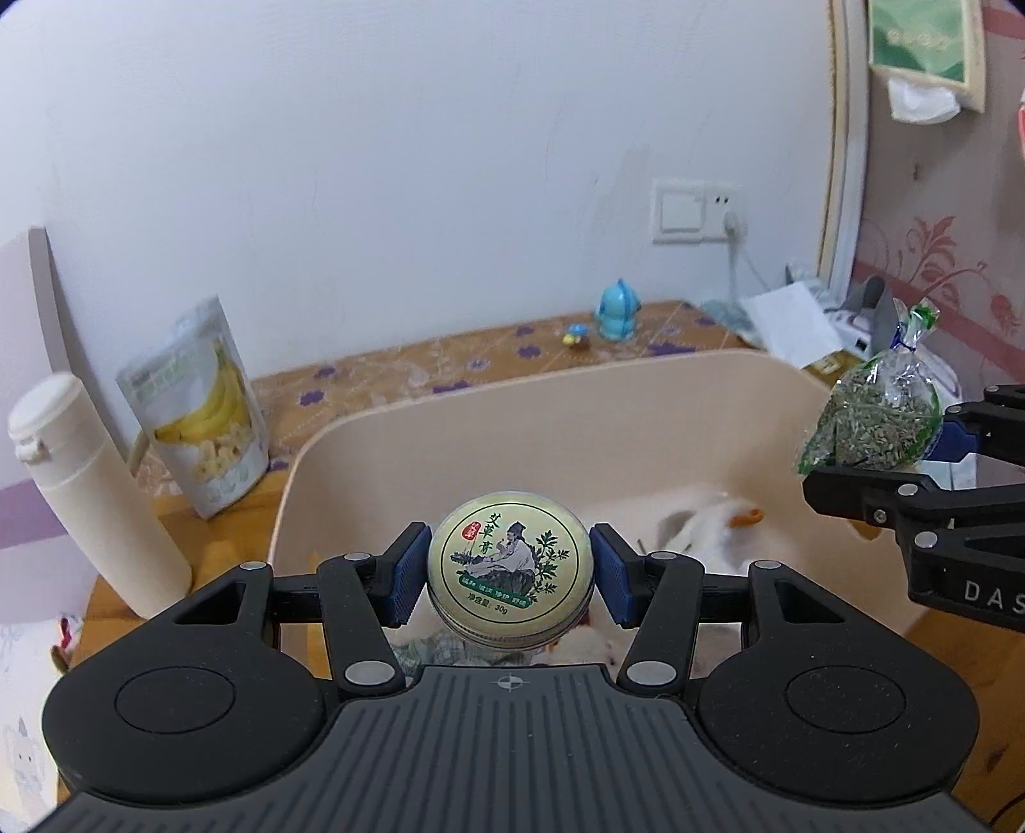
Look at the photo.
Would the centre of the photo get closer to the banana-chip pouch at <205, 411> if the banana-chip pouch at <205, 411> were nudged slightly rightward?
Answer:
Yes.
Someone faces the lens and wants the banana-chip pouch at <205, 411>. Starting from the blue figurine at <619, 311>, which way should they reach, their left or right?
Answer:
Right.
